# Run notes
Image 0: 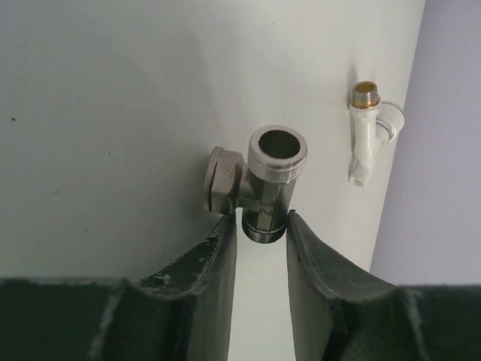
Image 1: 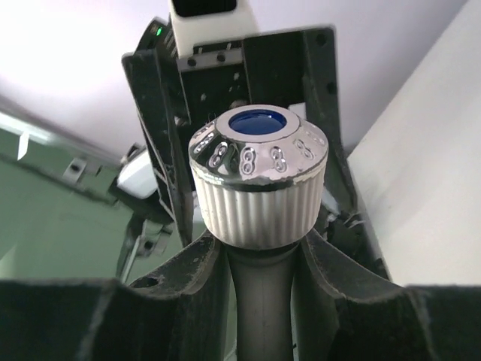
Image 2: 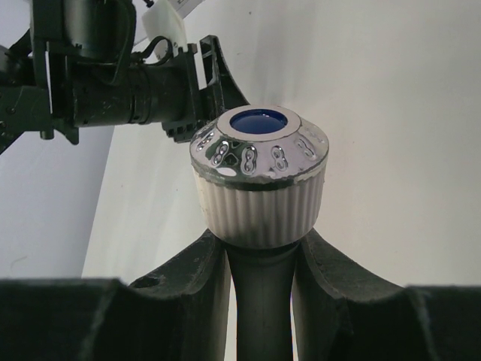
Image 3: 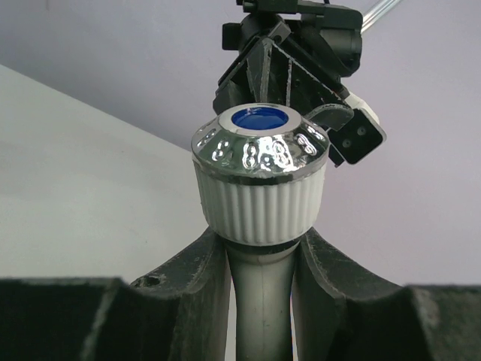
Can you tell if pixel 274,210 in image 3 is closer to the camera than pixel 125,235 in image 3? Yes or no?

Yes

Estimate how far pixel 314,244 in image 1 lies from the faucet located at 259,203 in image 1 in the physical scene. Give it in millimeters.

30

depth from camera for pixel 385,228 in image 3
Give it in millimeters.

771

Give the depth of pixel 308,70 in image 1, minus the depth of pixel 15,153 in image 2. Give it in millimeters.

-556

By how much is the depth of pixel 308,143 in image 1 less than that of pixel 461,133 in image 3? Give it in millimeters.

635

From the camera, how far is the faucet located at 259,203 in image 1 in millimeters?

82

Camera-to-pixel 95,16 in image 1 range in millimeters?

665

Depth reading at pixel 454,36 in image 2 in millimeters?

303

